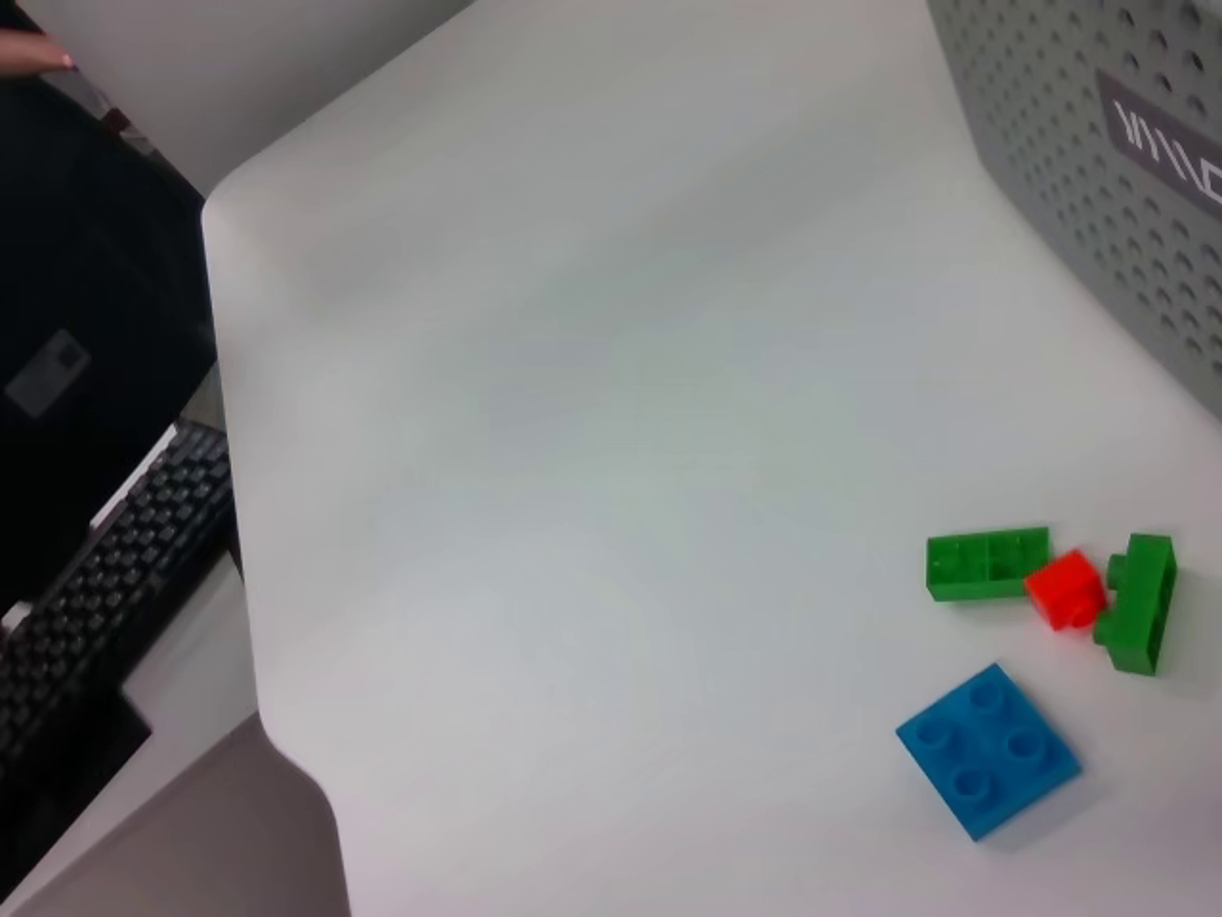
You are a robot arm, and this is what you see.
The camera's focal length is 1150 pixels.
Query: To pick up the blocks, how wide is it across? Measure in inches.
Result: 1.2 inches
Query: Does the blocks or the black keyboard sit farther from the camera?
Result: the black keyboard
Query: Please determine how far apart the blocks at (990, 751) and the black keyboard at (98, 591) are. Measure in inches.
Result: 27.1 inches
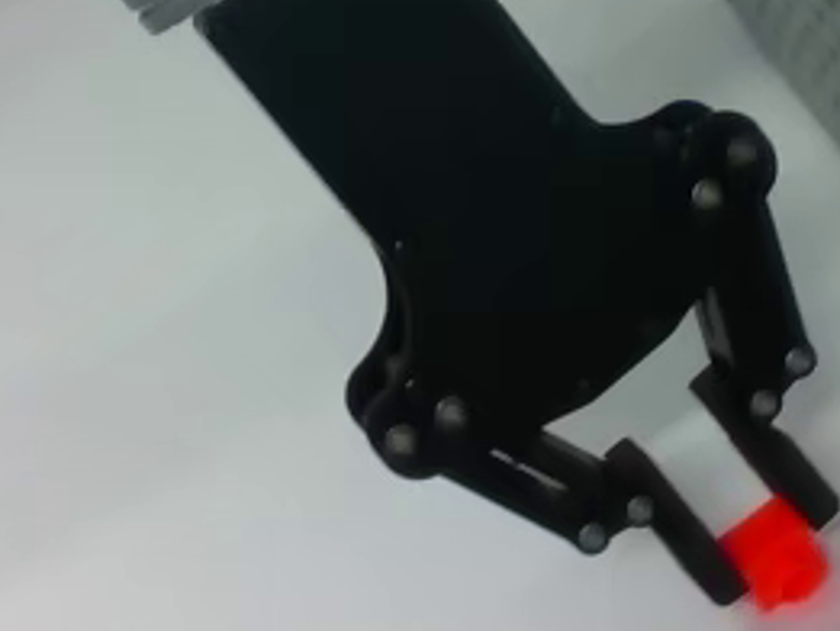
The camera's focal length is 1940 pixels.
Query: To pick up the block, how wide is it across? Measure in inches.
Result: 0.6 inches
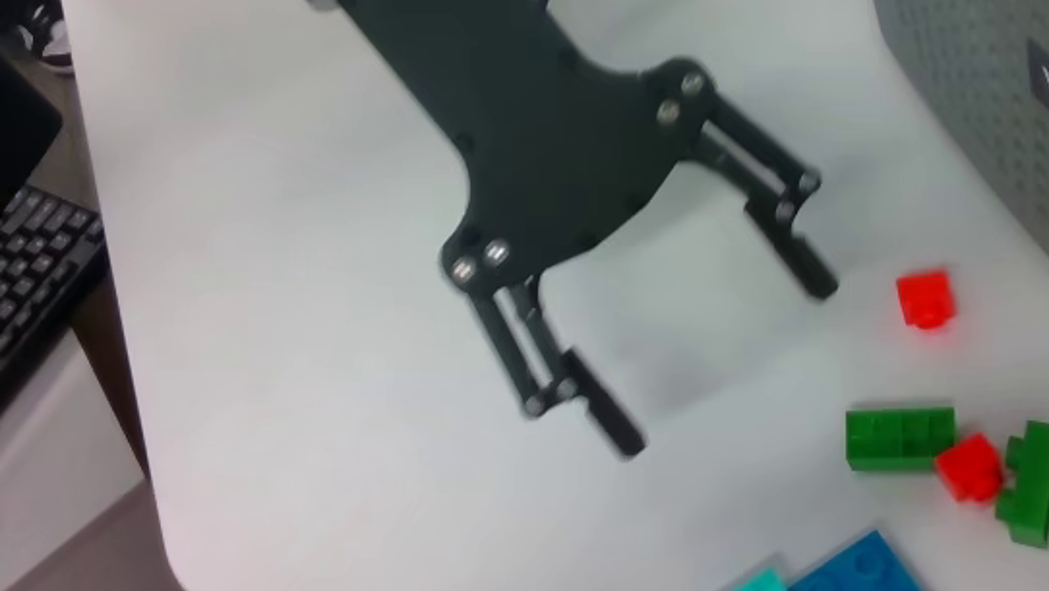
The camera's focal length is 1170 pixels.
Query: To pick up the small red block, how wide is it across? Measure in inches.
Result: 0.6 inches
